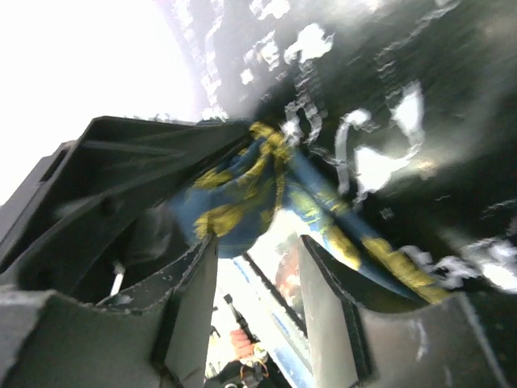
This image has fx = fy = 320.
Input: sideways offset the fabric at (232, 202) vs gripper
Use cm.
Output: 1.2cm left
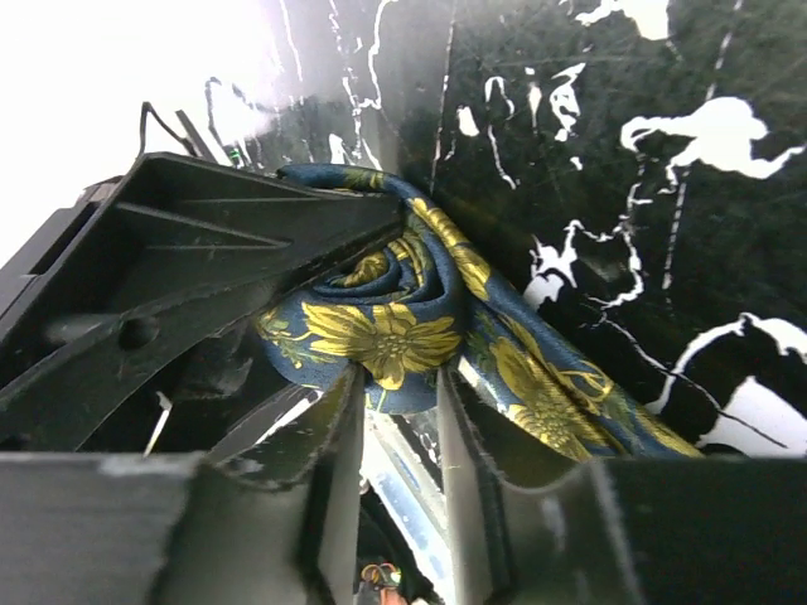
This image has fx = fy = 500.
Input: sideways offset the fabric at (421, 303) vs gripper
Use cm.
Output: 0.5cm right
